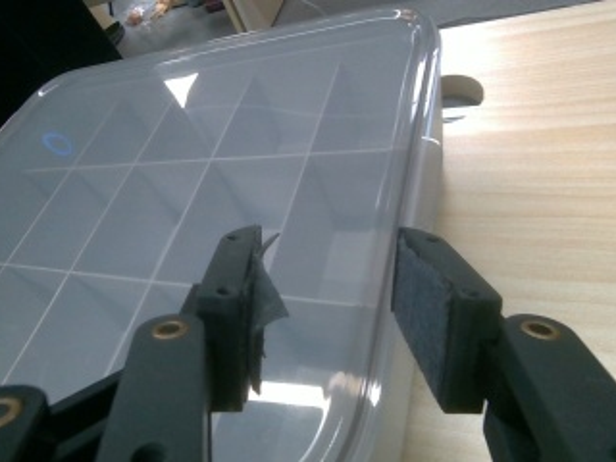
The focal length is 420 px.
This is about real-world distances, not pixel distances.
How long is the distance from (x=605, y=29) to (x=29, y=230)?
1.340 feet

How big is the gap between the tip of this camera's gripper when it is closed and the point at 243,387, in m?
0.043

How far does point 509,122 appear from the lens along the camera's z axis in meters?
0.280

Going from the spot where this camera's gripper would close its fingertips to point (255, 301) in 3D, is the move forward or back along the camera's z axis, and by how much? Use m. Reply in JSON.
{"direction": "back", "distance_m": 0.026}

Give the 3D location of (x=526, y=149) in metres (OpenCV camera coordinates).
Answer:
(0.134, -0.050, 0.263)

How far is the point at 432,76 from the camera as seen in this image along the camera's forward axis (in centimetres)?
19.5

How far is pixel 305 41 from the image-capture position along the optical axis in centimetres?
25.7

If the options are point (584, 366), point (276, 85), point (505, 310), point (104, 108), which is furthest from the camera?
point (104, 108)

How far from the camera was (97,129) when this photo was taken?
0.944 ft

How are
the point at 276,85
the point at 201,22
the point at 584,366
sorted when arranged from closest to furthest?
the point at 584,366 < the point at 276,85 < the point at 201,22

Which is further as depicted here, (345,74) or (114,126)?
(114,126)

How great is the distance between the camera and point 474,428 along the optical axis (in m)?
0.182

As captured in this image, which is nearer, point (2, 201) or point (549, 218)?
point (549, 218)

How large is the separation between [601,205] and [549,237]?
0.033 metres

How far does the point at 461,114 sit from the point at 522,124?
0.041 m

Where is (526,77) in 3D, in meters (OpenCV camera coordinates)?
(0.153, -0.107, 0.298)

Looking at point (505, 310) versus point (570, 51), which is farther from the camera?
point (570, 51)

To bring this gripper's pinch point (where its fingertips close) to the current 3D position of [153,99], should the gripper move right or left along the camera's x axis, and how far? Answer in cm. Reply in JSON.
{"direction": "left", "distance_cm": 11.1}

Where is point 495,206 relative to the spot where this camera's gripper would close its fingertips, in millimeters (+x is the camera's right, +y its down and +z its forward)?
(105, -22, 134)

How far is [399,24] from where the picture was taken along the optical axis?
0.768 ft

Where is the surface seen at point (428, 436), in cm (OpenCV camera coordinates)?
(5.3, 9.0, 18.5)

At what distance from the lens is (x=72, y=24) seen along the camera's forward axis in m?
1.143

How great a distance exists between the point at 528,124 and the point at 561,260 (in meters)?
0.102

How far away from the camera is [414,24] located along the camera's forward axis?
0.743ft

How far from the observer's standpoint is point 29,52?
3.517 feet

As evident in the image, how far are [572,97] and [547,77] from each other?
1.01 inches

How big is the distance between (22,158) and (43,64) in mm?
1033
